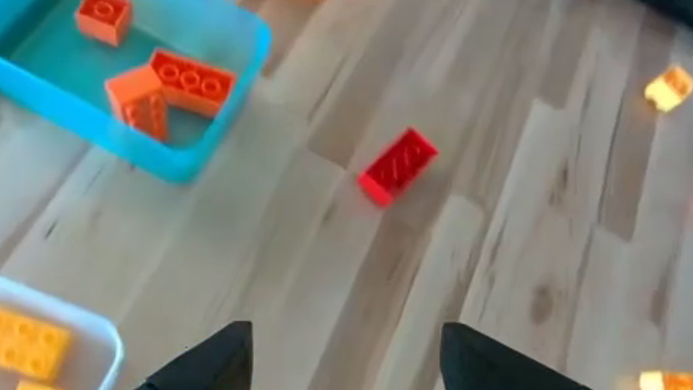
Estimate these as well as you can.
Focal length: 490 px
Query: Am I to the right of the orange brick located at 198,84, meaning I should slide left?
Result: yes
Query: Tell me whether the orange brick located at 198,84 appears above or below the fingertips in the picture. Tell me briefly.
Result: In the picture, the orange brick located at 198,84 is above the fingertips.
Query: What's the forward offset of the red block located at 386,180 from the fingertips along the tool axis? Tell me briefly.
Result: 28.8 centimeters from the fingertips.
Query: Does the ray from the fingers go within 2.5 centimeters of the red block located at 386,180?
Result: no
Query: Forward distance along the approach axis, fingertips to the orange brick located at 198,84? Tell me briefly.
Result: Around 29.8 centimeters to go.
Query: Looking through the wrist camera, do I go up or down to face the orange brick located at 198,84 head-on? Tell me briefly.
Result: The answer is up.
